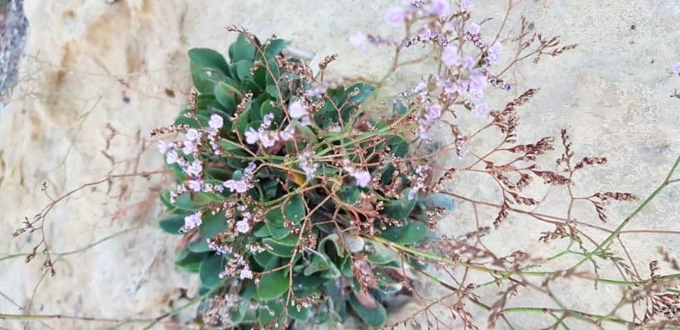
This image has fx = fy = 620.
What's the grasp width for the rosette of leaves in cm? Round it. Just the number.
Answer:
12
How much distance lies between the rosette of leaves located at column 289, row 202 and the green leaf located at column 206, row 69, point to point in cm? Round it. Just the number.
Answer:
7
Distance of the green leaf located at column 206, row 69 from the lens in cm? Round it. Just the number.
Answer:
27
